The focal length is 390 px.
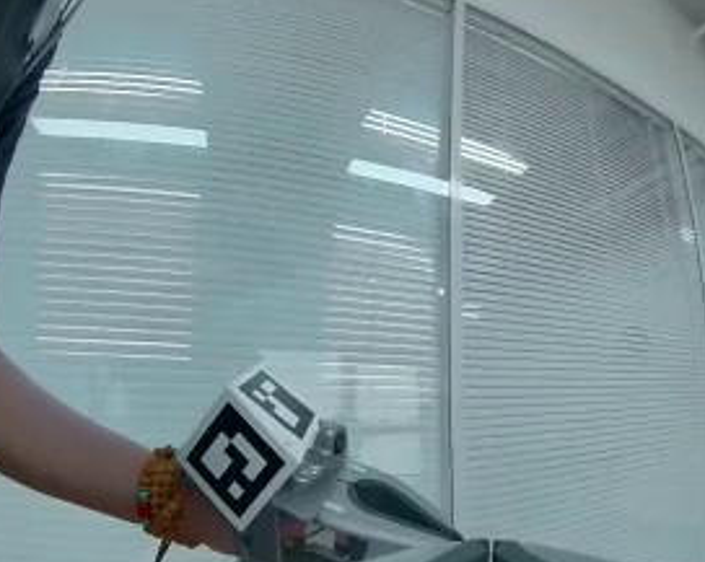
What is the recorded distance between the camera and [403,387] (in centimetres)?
78.2

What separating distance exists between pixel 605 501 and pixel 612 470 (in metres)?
0.09

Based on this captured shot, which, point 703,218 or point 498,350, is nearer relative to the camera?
point 498,350

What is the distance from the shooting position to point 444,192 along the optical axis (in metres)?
0.94

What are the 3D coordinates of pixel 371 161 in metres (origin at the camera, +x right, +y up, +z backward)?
(0.036, 0.272, -0.918)

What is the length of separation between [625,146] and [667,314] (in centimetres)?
66.3

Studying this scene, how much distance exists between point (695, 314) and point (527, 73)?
3.467 feet

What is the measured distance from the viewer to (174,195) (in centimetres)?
80.8

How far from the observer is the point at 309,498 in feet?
0.78

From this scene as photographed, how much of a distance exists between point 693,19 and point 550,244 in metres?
2.40

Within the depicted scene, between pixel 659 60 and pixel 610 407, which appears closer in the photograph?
pixel 610 407

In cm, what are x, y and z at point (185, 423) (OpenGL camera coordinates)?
(-30.9, -23.8, -69.3)

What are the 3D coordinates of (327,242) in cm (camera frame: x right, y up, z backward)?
(-5.1, 7.9, -84.2)

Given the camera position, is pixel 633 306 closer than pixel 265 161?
No

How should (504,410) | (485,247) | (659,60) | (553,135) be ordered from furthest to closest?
(659,60), (553,135), (485,247), (504,410)

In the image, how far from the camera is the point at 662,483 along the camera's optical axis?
2.670ft

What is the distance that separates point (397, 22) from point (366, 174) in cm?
53.3

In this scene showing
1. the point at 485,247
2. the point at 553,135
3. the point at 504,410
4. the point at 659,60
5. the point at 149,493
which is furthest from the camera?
the point at 659,60

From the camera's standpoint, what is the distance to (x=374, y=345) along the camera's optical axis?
31.34 inches

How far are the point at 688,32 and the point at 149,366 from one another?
3097 mm

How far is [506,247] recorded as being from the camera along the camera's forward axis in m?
0.93

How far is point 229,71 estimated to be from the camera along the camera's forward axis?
91.0 centimetres

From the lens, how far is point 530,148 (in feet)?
3.46
